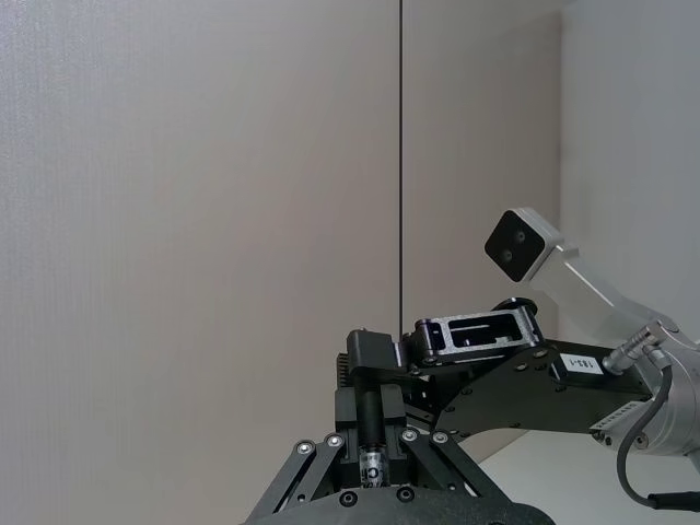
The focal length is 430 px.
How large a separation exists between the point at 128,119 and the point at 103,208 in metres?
0.060

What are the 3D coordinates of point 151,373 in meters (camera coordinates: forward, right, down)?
(0.284, -0.133, 0.078)

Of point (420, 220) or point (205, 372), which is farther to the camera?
point (420, 220)

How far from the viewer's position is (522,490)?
0.510m

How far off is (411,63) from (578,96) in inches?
14.29

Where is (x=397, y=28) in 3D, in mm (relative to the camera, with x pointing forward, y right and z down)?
(445, 47, -236)

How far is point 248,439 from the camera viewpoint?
33.2 centimetres

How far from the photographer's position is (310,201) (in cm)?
37.4

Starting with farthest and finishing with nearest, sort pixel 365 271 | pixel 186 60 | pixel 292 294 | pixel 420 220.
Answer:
pixel 420 220
pixel 365 271
pixel 292 294
pixel 186 60

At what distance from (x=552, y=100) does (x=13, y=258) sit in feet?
2.420

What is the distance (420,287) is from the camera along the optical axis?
0.476m

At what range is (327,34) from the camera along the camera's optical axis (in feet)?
1.256

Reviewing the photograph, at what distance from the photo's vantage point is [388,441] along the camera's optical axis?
0.144 metres

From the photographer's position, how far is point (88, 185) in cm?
25.9

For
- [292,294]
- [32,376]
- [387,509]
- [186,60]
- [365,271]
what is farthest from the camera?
[365,271]

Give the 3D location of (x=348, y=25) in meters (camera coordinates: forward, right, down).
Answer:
(0.400, -0.003, -0.215)

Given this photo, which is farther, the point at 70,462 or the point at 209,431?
the point at 209,431

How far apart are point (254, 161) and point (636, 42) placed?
60.3 cm

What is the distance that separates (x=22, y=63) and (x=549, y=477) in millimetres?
664

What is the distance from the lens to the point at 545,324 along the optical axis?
0.699 m

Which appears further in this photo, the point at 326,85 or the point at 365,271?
the point at 365,271

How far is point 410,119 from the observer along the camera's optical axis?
1.511ft

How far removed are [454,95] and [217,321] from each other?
382 mm
